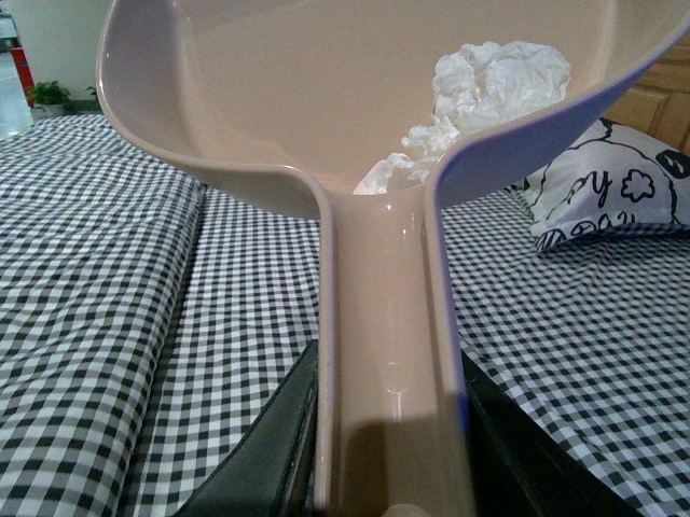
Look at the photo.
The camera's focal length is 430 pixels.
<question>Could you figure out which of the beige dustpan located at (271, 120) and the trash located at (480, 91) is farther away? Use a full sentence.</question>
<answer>Looking at the beige dustpan located at (271, 120) and the trash located at (480, 91), the one further back is the beige dustpan.</answer>
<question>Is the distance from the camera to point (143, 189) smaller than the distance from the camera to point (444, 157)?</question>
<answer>No.</answer>
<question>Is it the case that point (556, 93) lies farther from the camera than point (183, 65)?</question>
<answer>No.</answer>
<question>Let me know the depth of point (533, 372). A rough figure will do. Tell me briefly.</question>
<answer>Measured from the camera, point (533, 372) is 53 cm away.</answer>
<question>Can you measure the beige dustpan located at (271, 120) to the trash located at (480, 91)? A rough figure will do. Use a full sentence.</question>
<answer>The real-world distance between the beige dustpan located at (271, 120) and the trash located at (480, 91) is approximately 9 cm.</answer>
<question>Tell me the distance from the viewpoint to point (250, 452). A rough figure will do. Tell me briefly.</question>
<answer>Point (250, 452) appears at a camera distance of 7 cm.</answer>
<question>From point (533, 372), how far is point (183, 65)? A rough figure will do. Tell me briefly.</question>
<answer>The distance from point (533, 372) to point (183, 65) is 51 cm.</answer>
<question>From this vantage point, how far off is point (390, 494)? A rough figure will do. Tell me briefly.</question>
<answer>Along the camera's viewing axis, point (390, 494) is 8 cm out.</answer>
